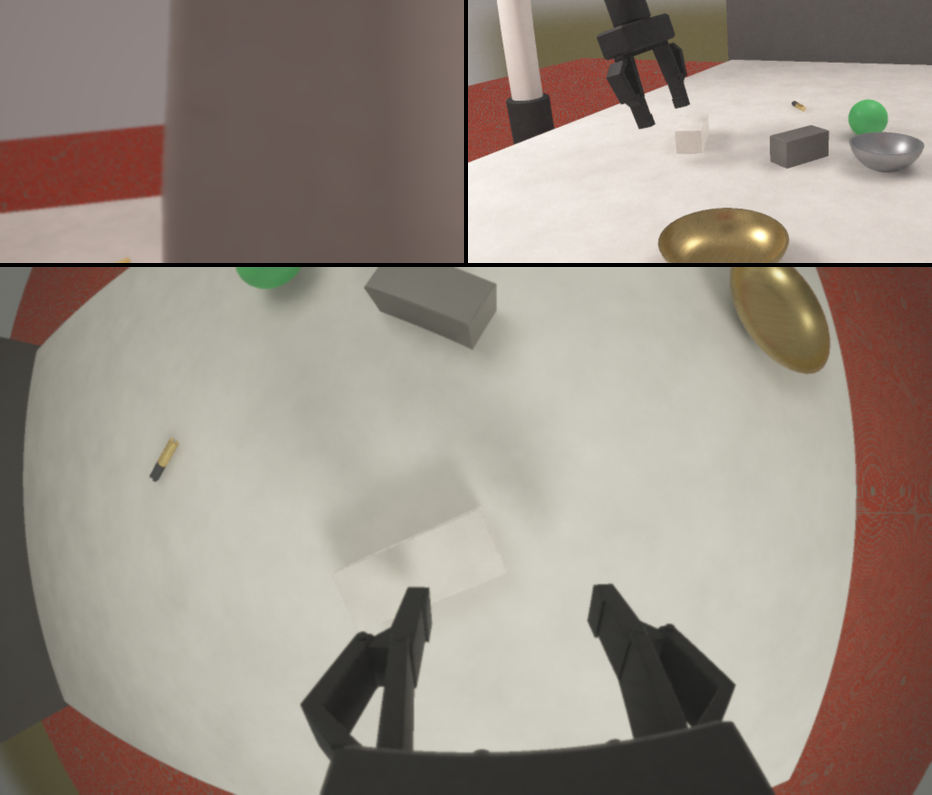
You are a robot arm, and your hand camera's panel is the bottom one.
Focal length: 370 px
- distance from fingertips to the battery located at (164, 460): 309 mm
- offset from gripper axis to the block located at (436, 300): Left: 41 mm, up: 157 mm
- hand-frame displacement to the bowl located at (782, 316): Right: 242 mm, up: 200 mm, forward: 94 mm
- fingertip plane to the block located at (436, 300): 66 mm
